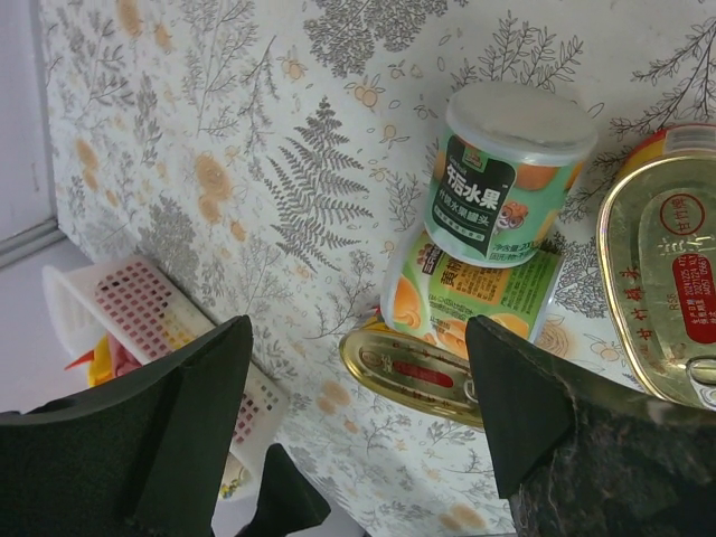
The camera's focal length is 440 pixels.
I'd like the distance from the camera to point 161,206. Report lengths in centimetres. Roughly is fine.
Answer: The camera is 48 centimetres from point 161,206.
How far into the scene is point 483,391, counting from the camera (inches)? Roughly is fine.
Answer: The depth is 5 inches.
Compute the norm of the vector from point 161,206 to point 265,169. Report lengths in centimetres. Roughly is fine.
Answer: It's about 19 centimetres.
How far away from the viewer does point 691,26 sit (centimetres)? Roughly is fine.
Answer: Its depth is about 18 centimetres.
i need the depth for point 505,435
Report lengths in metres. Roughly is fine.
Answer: Roughly 0.11 metres.
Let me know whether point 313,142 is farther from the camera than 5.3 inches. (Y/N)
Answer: Y
